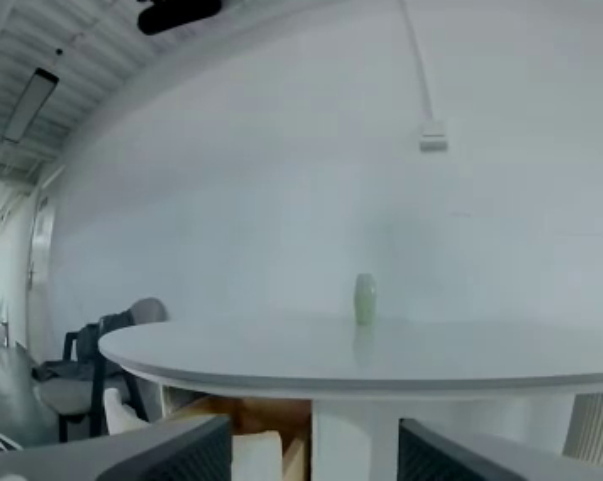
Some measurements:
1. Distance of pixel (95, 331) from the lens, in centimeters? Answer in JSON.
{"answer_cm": 96.4}
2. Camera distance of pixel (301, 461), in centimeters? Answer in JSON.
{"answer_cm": 25.4}
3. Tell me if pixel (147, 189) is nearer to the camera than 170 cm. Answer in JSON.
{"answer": true}
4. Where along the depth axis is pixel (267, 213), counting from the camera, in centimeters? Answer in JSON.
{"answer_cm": 92.2}
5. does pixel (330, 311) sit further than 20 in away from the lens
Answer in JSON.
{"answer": true}
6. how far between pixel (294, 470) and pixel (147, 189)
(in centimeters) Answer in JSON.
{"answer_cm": 142.3}
